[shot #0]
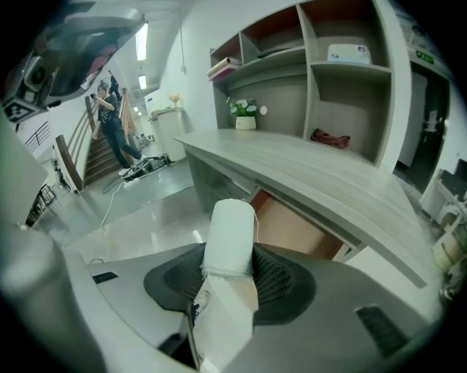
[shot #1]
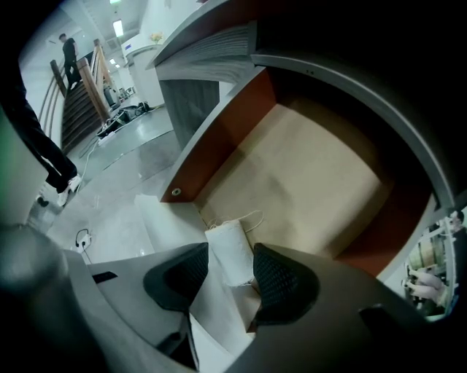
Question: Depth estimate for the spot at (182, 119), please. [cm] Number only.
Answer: 70.0

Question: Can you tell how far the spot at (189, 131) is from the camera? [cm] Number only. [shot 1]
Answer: 80.5

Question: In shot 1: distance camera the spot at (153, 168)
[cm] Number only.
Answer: 85.1

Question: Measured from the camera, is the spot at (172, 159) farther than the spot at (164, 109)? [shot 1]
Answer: no

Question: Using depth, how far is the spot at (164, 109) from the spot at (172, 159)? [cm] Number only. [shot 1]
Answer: 104.4

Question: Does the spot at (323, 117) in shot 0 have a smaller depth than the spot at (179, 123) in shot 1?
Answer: yes

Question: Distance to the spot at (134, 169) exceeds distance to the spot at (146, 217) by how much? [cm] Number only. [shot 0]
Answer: 44.3

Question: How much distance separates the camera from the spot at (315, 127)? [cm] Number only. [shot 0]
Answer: 42.6

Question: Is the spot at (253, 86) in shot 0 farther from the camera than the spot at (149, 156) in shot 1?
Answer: no

